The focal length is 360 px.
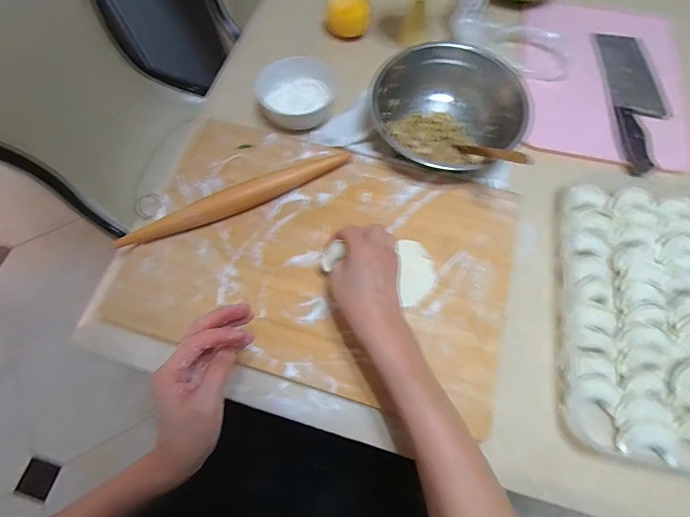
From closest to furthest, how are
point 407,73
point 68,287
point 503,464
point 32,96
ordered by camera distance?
point 503,464, point 407,73, point 32,96, point 68,287

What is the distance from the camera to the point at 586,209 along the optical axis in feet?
1.529

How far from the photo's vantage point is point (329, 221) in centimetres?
46.9

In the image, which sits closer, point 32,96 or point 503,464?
point 503,464

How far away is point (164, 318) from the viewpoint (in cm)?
42.0

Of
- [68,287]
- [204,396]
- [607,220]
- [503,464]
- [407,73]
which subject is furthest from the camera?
[68,287]

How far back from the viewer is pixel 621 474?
368 mm

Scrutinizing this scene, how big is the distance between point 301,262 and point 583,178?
0.404 m

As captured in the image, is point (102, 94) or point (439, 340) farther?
point (102, 94)

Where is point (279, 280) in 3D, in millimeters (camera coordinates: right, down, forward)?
(-81, 27, 437)

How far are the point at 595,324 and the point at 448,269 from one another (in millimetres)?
176

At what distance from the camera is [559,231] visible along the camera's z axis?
1.522ft

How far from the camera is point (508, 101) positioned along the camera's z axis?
474 millimetres

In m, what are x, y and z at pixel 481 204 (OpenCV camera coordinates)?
(0.182, -0.073, 0.475)

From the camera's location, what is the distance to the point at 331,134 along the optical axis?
0.526 m

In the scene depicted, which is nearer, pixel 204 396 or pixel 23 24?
pixel 204 396

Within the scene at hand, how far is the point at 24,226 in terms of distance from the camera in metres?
1.189

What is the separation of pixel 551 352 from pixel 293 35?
0.670 meters

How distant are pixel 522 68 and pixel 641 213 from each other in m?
0.279

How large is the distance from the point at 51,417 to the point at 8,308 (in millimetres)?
426

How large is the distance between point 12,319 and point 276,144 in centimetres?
139.9

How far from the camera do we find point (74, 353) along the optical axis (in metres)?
1.273

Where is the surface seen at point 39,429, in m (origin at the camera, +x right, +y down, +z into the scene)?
(-1.008, 0.564, 1.173)
